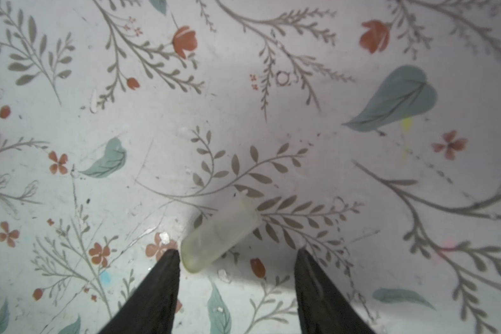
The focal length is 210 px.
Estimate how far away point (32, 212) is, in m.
0.116
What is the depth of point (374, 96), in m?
0.085
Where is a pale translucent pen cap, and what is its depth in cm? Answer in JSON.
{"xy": [236, 219], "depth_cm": 9.9}
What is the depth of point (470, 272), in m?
0.087
